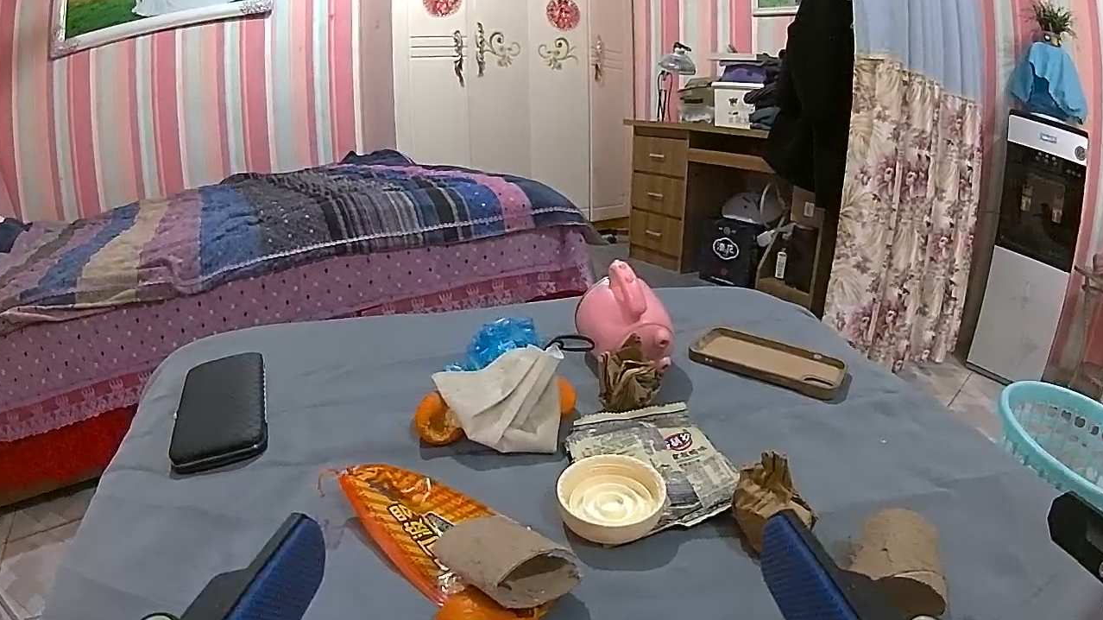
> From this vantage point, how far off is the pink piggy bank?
about 0.43 m
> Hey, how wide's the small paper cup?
about 0.06 m
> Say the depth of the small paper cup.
about 0.30 m
